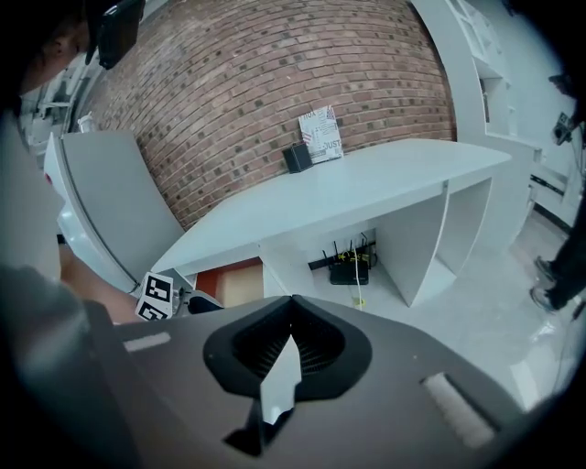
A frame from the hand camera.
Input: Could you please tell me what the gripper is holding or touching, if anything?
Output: A pale, pointed, flat piece appears between the dark gripper jaws, but I can't tell exactly what it is.
Input: does the router at x=348, y=268 sit closer to the lens than the spot at x=366, y=182 does
Write 1 for yes and 0 for no.
Output: 0
Input: how far away is the printed card at x=320, y=134 from the camera in this shot
Round it.
Output: 22in
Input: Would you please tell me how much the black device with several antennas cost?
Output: I'm sorry, but the photo can't show what that device cost.
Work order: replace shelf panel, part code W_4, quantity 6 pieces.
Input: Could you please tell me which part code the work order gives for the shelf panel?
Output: The part code is W_4.
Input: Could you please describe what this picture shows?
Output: It is a wide-angle view from above a gripper in a room with a brick wall, a long white counter with open compartments underneath, a black device with antennas in one of them, and a person's legs and dark shoes at the right.
